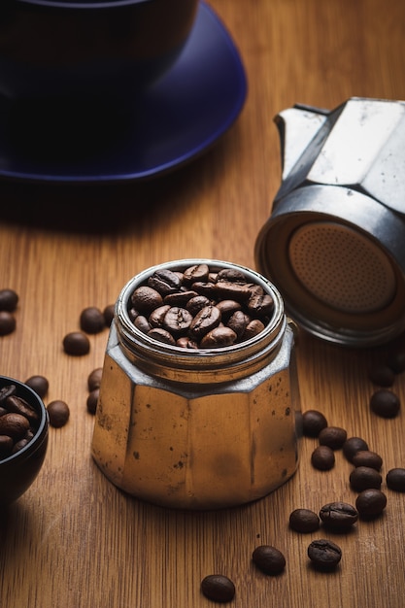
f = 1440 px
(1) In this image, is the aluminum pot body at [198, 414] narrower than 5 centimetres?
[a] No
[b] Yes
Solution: a
